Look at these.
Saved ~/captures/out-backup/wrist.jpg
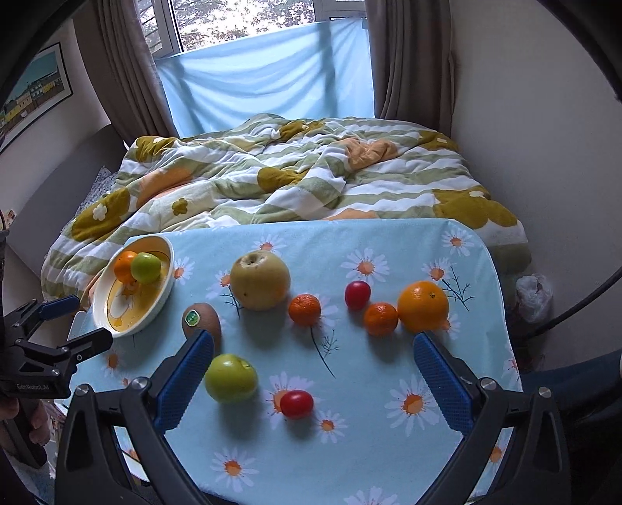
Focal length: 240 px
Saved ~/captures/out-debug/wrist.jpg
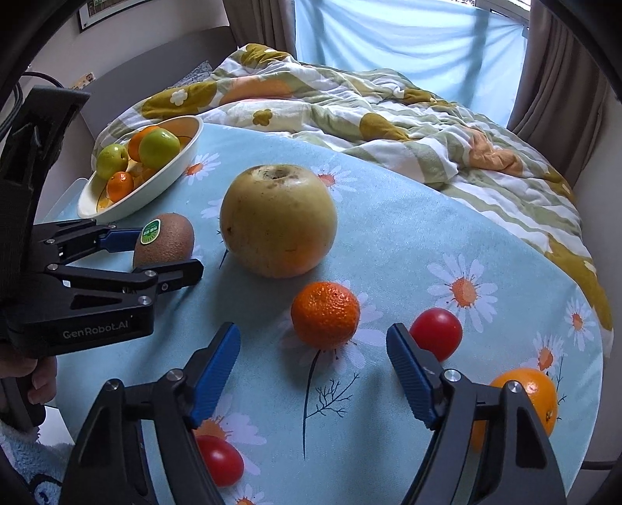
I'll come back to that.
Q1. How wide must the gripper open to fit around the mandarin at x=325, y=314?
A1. 35 mm

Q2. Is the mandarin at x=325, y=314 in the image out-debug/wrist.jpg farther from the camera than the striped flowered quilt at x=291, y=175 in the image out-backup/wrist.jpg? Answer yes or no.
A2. no

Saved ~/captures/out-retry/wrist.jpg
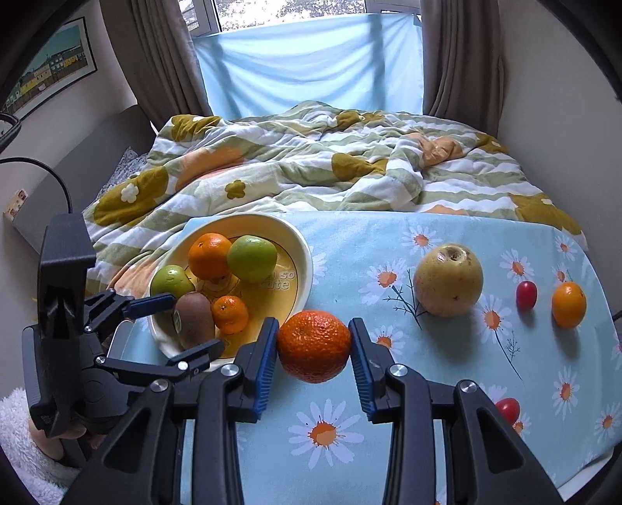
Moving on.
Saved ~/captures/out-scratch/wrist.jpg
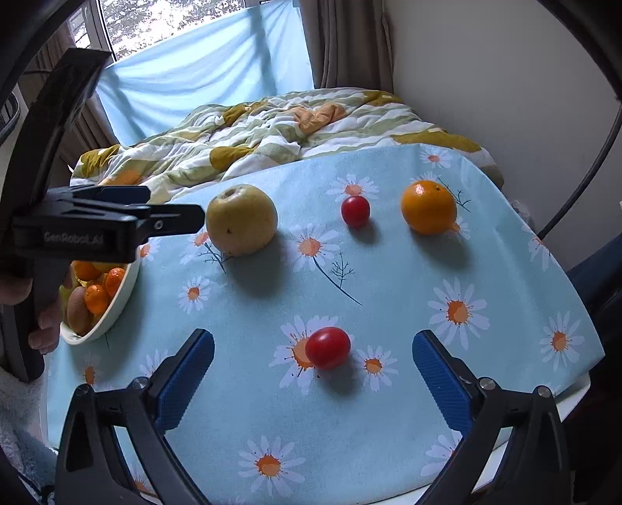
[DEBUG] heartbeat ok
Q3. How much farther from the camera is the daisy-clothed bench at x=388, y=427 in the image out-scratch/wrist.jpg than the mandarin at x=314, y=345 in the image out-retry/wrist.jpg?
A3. 43 mm

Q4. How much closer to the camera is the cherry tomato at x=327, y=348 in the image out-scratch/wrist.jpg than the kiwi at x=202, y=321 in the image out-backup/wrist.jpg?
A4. 92 mm

